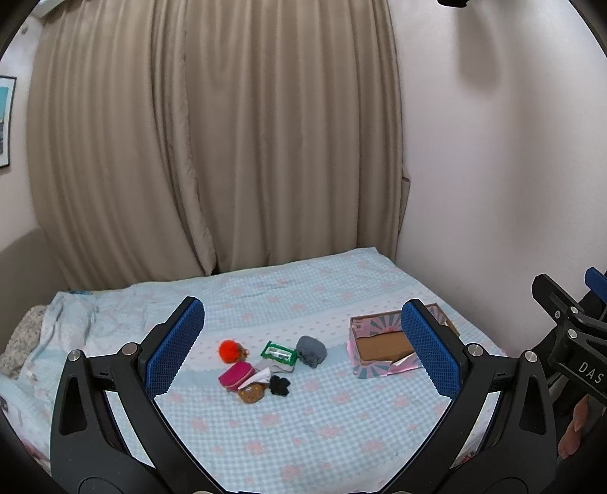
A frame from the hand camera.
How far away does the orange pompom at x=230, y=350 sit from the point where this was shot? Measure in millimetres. 677
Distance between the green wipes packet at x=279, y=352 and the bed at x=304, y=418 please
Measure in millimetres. 255
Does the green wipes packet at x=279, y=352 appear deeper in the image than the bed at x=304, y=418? Yes.
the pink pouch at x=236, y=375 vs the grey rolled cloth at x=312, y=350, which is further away grey rolled cloth
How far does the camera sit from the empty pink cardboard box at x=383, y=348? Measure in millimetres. 702
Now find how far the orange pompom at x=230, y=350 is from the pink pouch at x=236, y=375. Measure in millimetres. 103
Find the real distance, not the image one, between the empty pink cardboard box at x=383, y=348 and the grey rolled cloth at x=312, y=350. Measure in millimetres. 247
